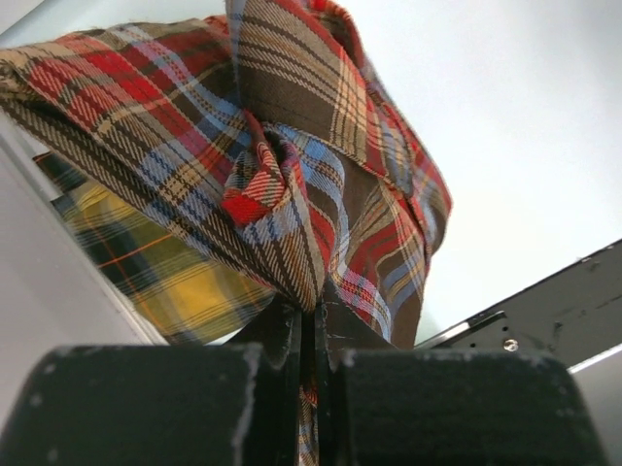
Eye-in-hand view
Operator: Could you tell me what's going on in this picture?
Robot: A dark gripper is pinching a bunched-up plaid cloth in red, brown and blue over a pale surface, with a yellow and dark green plaid cloth partly hidden beneath it.
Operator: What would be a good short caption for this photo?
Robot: Gripper holding plaid fabric
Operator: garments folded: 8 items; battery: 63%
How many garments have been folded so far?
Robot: So far, 8 items have been folded.
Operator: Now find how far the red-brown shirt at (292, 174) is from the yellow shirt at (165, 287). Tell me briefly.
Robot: About 0.321 metres, straight-line.
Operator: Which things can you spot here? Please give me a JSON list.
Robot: ["red, brown and blue plaid cloth", "yellow and dark green plaid cloth", "black gripper fingers", "pale surface", "light grey panel", "dark strip with a shiny round fastener"]
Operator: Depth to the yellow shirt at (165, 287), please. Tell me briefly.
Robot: 0.386 metres.
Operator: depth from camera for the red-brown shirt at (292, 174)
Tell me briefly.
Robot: Estimated at 0.107 metres.
